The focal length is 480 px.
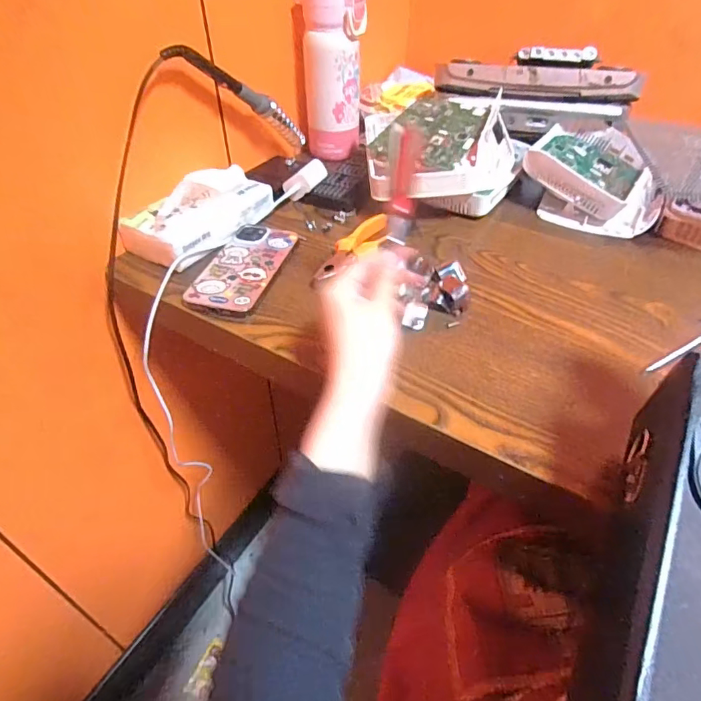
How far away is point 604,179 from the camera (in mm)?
586

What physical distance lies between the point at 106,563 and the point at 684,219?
0.821m

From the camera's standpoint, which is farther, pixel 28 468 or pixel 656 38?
pixel 656 38

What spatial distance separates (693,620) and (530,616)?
229 millimetres

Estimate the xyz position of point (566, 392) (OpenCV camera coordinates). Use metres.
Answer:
(0.172, 0.033, 0.385)

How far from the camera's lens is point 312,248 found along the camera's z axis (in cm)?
52.3

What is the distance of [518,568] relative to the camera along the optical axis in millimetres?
466

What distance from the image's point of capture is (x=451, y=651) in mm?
424

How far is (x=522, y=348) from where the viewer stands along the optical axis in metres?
0.418

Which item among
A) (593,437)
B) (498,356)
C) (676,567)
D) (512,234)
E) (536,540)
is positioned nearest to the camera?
(676,567)

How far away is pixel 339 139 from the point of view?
657 mm

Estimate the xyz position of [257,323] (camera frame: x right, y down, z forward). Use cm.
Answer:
(-8.5, -2.5, 44.3)

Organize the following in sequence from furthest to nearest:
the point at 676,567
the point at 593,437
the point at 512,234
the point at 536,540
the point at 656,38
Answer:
the point at 656,38 → the point at 512,234 → the point at 536,540 → the point at 593,437 → the point at 676,567

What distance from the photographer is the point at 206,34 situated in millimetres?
497

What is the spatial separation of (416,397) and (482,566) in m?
0.228

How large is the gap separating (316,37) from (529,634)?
2.184 ft

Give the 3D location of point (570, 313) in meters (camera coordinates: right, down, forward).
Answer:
(0.205, -0.034, 0.451)

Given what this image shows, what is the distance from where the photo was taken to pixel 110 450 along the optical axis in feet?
2.020

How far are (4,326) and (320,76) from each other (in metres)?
0.460

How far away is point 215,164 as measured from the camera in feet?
1.882

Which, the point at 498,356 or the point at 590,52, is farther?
the point at 590,52

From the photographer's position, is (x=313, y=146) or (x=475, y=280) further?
(x=313, y=146)

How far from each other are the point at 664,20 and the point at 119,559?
1.060 m
